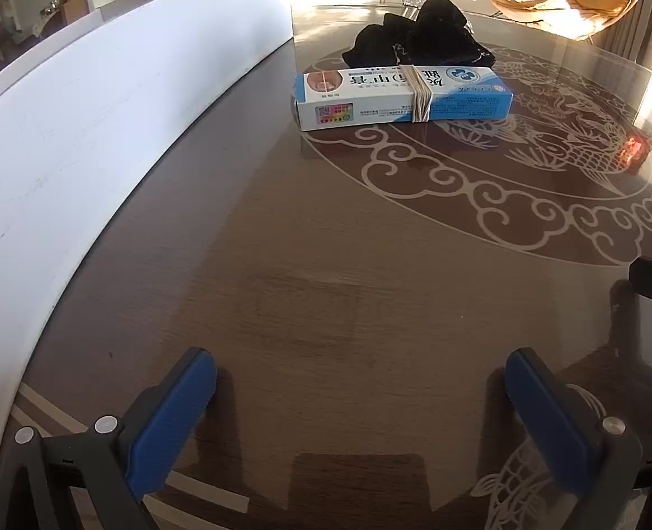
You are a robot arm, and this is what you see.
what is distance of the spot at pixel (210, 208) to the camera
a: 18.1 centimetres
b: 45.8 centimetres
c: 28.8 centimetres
a
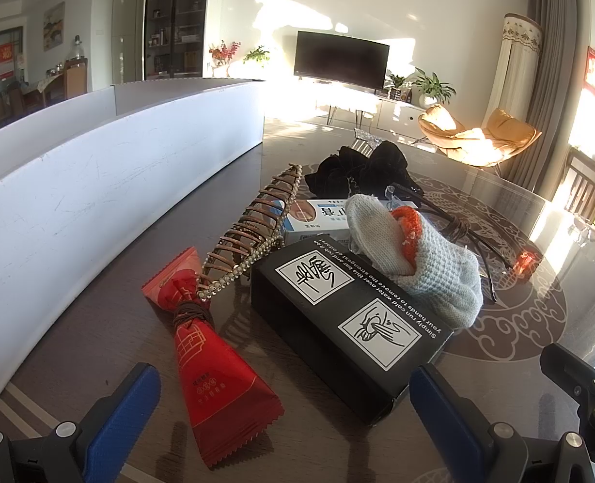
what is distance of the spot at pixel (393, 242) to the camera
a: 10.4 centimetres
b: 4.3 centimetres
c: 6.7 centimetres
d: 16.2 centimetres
d
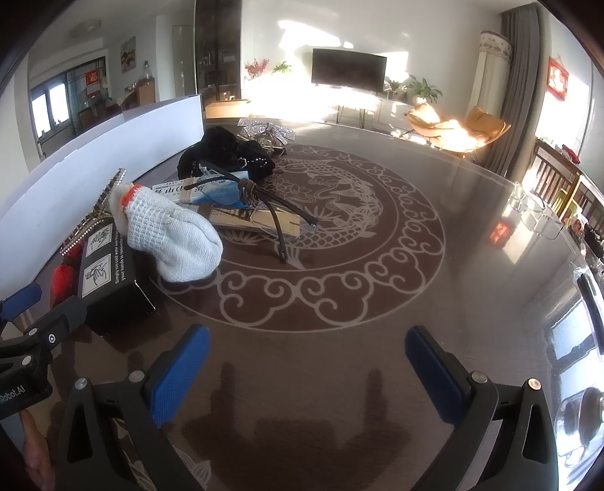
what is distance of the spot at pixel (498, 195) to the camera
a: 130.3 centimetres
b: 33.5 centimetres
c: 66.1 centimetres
b
